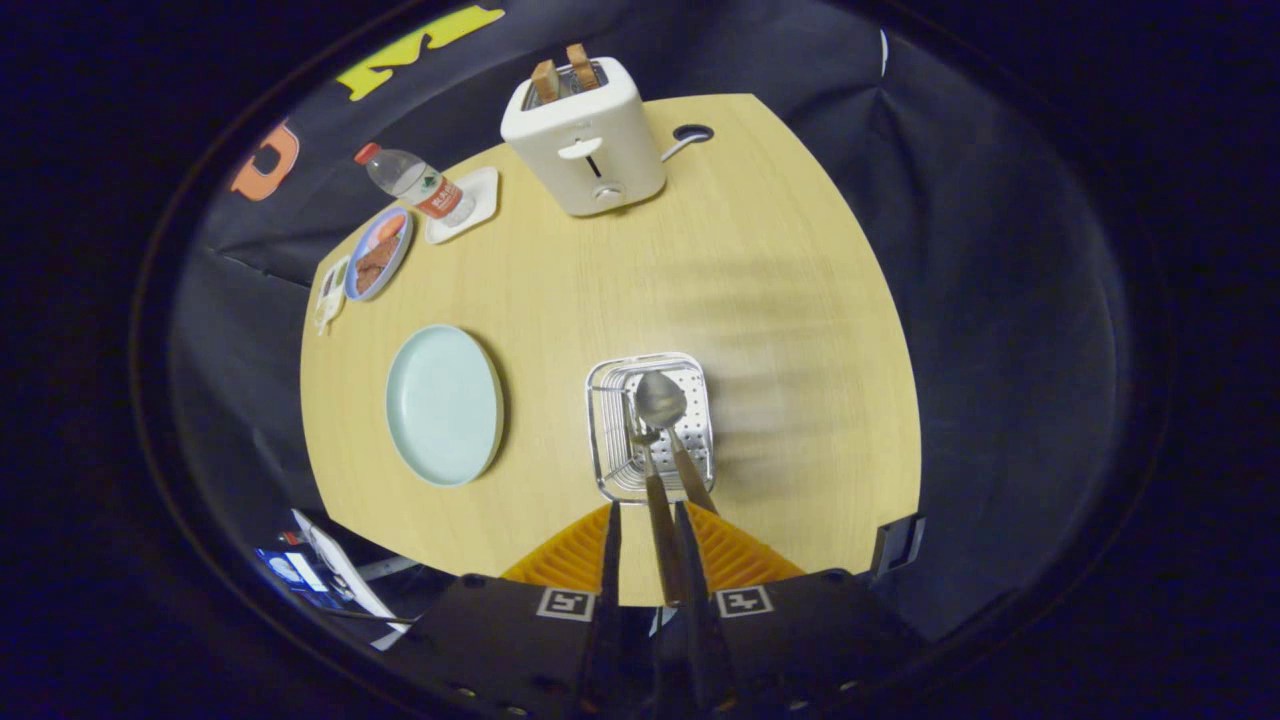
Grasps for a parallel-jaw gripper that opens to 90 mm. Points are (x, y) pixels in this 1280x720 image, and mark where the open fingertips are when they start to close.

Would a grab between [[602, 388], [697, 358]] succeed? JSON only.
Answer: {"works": false, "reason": "slips"}

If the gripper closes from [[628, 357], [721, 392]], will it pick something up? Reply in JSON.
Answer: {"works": false, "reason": "slips"}

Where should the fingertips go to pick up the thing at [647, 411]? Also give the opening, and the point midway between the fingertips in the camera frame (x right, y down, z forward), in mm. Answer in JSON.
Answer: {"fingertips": [[656, 437], [668, 362]], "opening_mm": 76, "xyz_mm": [12, 33, 278]}

